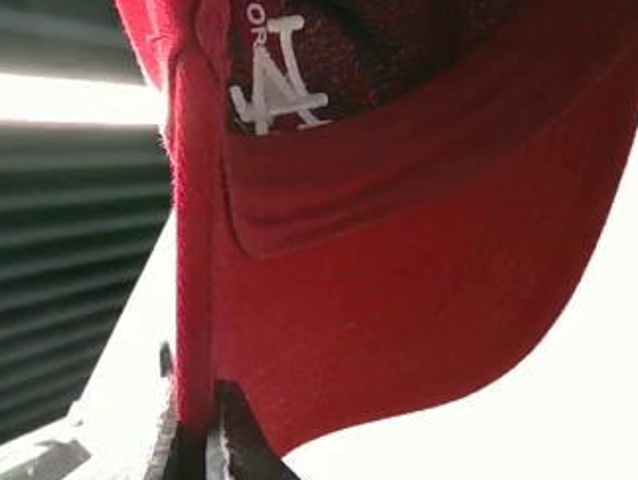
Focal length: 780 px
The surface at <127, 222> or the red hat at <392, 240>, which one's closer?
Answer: the red hat at <392, 240>
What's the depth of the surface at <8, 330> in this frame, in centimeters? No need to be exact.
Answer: 299 centimeters
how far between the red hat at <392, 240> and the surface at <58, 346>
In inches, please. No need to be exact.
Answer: 133 inches
